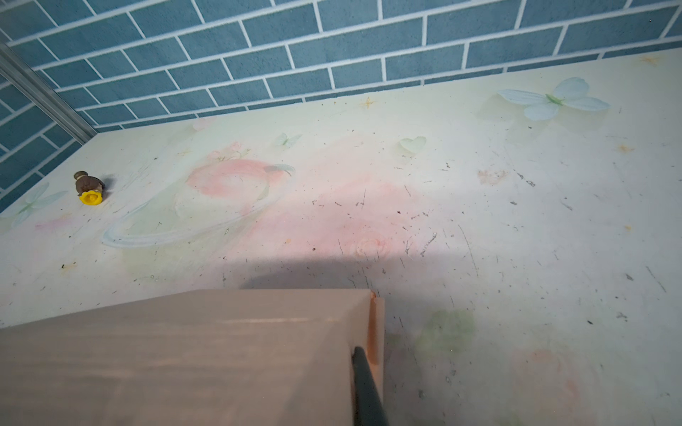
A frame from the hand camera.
line length pixel (370, 359) to pixel (162, 286) (millimetres): 235
camera range to pixel (299, 57) (millimetres): 409
pixel (397, 272) camera depth (millimetres): 214
pixel (334, 355) distance from viewpoint (millimetres): 83
closest to lens, pixel (162, 286) or pixel (370, 359): pixel (370, 359)
viewer distance to pixel (88, 239) (millimetres): 333
3D dist pixel (334, 355) to pixel (88, 239) (millimetres): 435
pixel (411, 371) distance from viewpoint (millimetres): 168
